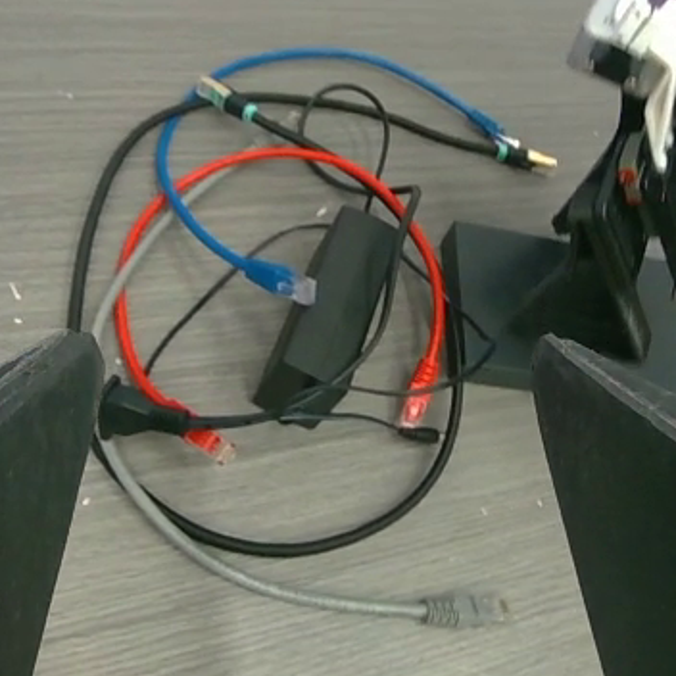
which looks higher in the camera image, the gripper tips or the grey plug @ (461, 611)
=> the gripper tips
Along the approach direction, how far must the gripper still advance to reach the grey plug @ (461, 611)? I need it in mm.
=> 19 mm
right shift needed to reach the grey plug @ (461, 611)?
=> yes
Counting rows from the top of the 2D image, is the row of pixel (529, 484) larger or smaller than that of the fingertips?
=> larger
